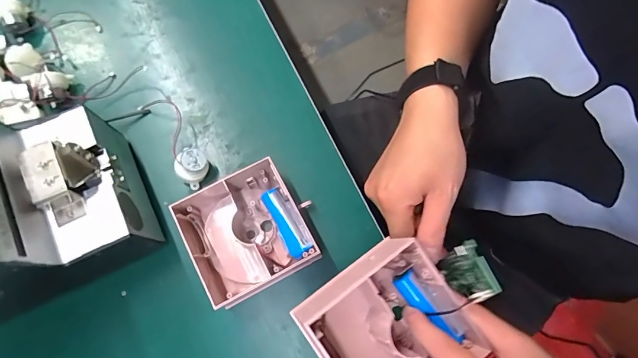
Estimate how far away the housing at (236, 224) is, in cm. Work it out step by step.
Opposite edges: (191, 260), (310, 200)
Real size ≈ 12.7 cm
Apparent size = √((310 - 191)² + (260 - 200)²) = 133 px
Focal length ≈ 390 px
Distance = focal length × real size / apparent size = 390 × 12.7 / 133 = 37.2 cm
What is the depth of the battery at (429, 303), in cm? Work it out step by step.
Opposite edges: (396, 275), (463, 342)
Real size ≈ 7.3 cm
Apparent size = √((463 - 396)² + (342 - 275)²) = 95 px
Distance = focal length × real size / apparent size = 390 × 7.3 / 95 = 30.0 cm
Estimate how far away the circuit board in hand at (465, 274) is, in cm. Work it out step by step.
Opposite edges: (454, 247), (484, 301)
Real size ≈ 4.8 cm
Apparent size = √((484 - 454)² + (301 - 247)²) = 62 px
Distance = focal length × real size / apparent size = 390 × 4.8 / 62 = 30.2 cm
